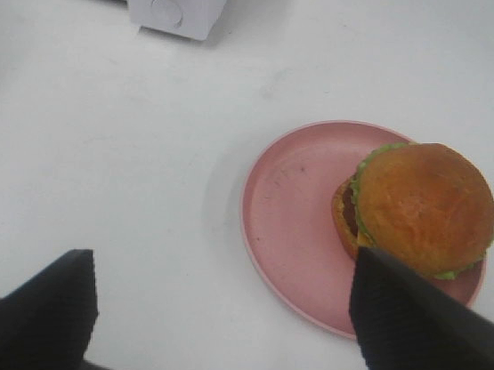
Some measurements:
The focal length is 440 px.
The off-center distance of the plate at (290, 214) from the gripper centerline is sixty-seven millimetres right.
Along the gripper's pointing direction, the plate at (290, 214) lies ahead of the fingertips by two hundred sixty-one millimetres.
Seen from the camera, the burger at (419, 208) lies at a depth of three hundred seventeen millimetres.
